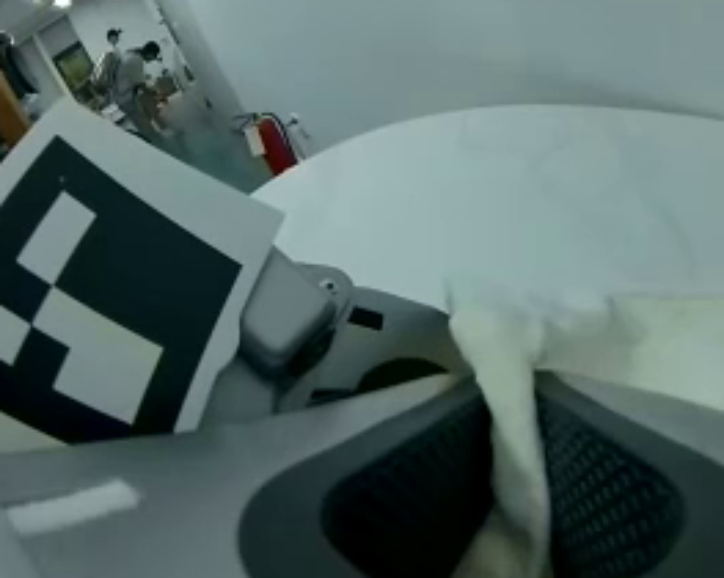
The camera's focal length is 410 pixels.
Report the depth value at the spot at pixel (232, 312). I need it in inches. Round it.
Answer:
4 in.
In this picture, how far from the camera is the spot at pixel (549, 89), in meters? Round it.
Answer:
0.41 m.
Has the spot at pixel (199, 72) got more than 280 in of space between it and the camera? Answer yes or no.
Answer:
No.
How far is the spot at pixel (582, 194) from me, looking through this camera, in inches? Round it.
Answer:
11 in.
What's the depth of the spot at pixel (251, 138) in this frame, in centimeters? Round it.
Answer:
194 cm.
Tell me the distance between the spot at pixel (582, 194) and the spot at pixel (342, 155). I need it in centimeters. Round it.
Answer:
32 cm.
